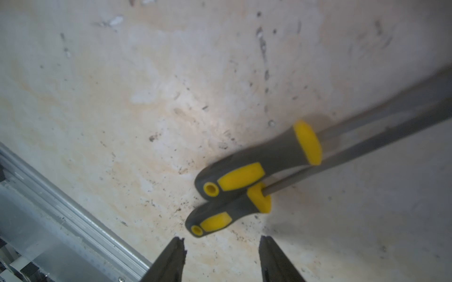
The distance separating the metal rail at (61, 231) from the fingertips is 0.29 meters.
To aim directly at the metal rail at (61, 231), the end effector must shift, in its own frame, down.
